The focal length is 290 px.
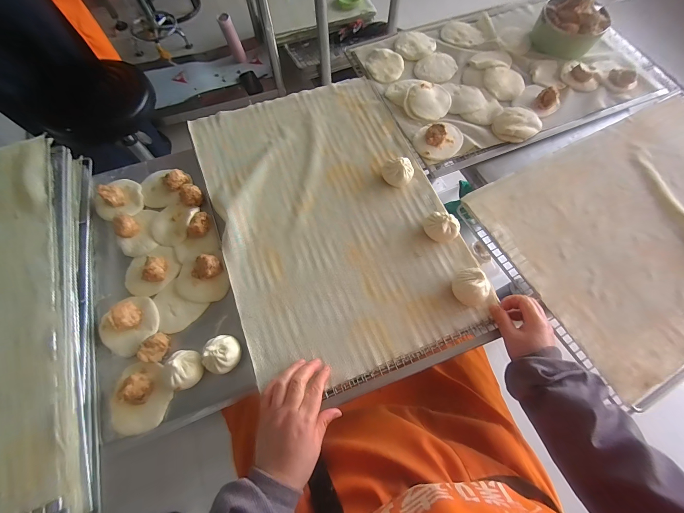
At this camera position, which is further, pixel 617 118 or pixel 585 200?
pixel 617 118

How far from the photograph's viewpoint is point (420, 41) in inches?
27.58

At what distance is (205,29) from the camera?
1817mm

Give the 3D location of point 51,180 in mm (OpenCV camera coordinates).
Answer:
(-492, -129, 495)

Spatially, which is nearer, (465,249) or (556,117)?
(465,249)

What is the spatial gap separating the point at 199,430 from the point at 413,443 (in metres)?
1.027

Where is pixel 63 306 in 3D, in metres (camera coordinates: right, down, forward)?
(-0.406, 0.073, 0.425)

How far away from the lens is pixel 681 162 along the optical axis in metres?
0.588

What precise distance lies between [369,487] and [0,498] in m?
0.420

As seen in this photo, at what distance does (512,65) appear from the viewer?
69.9 cm

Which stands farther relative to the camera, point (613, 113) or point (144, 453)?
point (144, 453)

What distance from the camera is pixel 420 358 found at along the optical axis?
0.441 m

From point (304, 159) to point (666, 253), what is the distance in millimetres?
669

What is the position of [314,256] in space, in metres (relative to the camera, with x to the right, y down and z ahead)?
(-0.046, 0.000, 0.497)

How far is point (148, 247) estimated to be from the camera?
0.512 m

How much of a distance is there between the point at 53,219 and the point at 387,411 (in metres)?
0.615

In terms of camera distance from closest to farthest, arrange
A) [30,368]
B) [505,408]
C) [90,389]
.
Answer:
[30,368] → [90,389] → [505,408]

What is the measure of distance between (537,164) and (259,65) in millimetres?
1589

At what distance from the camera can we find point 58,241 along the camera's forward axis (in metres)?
0.461

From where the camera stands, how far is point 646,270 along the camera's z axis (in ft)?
1.620

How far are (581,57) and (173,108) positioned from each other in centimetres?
166.6

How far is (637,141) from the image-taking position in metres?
0.605

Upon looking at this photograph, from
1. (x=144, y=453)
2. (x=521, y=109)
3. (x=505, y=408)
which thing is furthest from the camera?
(x=144, y=453)
